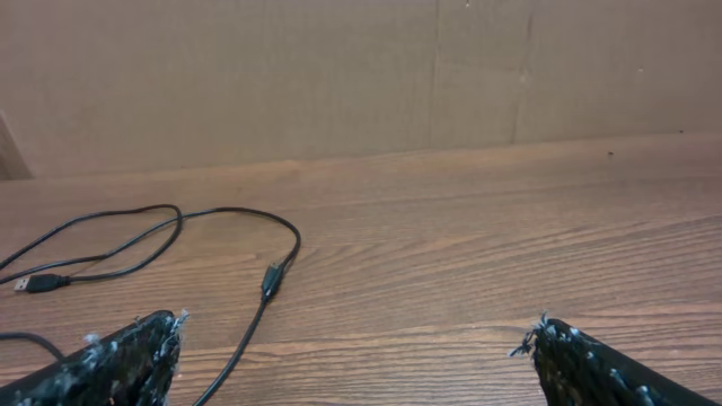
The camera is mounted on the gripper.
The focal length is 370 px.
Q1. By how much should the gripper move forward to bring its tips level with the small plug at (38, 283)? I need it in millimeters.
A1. 219 mm

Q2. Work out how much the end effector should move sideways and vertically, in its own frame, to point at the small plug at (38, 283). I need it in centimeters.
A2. Left 32.3 cm, then down 15.9 cm

